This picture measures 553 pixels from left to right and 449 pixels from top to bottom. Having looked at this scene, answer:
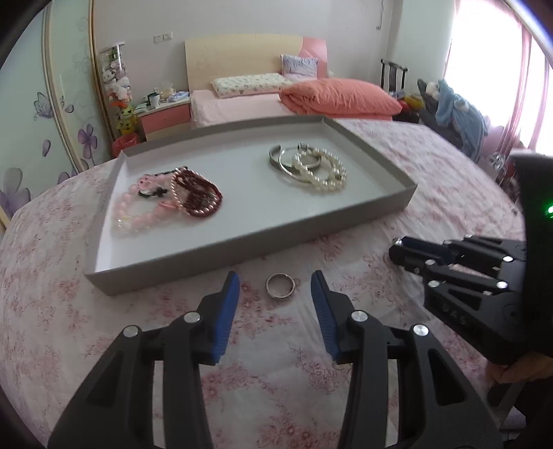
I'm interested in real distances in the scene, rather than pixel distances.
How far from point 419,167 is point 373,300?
0.908ft

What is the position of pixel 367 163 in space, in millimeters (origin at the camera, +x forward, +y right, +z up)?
(262, 125, 84)

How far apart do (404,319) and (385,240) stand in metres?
0.079

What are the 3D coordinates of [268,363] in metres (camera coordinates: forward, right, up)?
(0.115, -0.005, -0.088)

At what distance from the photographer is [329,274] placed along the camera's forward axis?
161mm

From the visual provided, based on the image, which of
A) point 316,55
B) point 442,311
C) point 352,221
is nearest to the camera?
point 442,311

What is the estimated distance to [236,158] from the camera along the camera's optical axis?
0.267 metres

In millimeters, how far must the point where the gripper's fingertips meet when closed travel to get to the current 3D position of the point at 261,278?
29

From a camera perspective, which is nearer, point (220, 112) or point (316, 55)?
point (220, 112)

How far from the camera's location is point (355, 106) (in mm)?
1029

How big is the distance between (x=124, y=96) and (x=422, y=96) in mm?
2751

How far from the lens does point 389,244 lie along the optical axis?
0.600ft

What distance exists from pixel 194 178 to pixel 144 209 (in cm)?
6.5

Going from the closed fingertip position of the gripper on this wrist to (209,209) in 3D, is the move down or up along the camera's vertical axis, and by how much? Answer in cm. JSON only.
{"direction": "up", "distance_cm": 5.0}

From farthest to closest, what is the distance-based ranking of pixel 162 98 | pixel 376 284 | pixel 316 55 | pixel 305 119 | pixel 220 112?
1. pixel 316 55
2. pixel 162 98
3. pixel 220 112
4. pixel 305 119
5. pixel 376 284

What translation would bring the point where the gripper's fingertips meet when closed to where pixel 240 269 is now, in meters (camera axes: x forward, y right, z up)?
(0.030, -0.027, 0.000)

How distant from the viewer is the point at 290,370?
0.369 ft

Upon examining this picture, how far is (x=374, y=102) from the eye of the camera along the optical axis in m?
1.049

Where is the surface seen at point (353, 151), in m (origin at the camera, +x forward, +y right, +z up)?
(0.281, 0.112, 0.107)

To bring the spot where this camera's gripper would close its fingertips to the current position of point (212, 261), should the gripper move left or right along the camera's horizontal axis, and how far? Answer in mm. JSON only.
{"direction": "left", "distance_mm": 46}

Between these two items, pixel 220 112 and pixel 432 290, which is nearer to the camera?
pixel 432 290

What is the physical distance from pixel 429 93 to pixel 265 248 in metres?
2.233

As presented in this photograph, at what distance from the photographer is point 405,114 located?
5.723 ft

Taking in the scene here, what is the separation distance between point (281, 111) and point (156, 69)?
4.368 ft

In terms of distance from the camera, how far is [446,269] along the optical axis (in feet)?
0.354

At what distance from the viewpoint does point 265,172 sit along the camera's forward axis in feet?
0.811

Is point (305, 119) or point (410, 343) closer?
point (410, 343)
